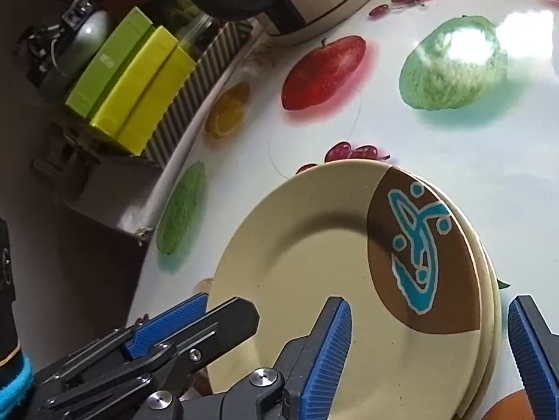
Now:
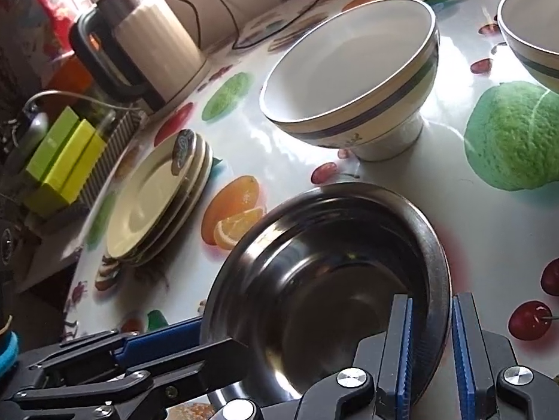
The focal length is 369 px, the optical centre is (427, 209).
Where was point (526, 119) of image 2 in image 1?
out of view
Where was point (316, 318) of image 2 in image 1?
out of view
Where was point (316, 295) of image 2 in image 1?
out of view
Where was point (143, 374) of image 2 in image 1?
on the gripper
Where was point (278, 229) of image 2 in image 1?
out of view
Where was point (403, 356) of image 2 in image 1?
on the gripper
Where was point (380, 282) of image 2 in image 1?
out of view
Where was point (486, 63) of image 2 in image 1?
out of view
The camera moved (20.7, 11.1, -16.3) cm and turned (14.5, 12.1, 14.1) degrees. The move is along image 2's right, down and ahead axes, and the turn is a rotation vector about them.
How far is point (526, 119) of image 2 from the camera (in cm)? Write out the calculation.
In image 1: out of view, so can't triangulate
Estimated depth: about 21.3 cm
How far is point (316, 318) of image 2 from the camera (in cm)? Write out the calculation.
In image 1: out of view, so can't triangulate
Estimated depth: about 17.2 cm
